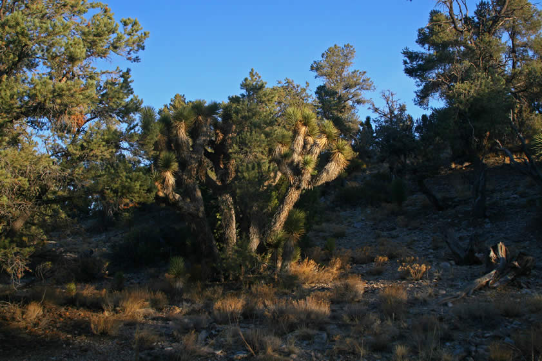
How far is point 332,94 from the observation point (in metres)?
35.0

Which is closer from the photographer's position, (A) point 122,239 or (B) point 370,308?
(B) point 370,308

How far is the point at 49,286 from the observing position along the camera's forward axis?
1137 centimetres

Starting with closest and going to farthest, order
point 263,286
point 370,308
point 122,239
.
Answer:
point 370,308, point 263,286, point 122,239

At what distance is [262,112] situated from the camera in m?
13.1

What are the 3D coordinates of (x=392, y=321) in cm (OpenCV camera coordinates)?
(222, 257, 720)

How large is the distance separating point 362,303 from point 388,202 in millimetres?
15328

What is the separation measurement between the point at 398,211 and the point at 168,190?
1410 cm

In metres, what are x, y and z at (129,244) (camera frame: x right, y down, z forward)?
(-5.96, 2.72, 16.67)

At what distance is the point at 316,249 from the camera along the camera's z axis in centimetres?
1469

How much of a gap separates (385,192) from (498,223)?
915 centimetres

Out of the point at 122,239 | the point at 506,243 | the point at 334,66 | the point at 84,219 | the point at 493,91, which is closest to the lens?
the point at 506,243

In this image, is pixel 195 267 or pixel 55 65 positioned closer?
pixel 55 65

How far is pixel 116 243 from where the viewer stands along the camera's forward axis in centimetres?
1858

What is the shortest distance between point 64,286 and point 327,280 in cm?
866

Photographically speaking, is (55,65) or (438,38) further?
(438,38)

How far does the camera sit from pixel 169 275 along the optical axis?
11.7 meters

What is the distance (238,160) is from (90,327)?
6.06 m

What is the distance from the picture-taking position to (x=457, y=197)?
2094 cm

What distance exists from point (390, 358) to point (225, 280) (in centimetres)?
704

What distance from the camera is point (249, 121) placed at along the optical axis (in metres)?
12.5

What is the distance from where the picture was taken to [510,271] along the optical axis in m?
9.05

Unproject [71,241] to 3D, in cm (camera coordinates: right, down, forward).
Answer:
(-1090, 335, 2161)
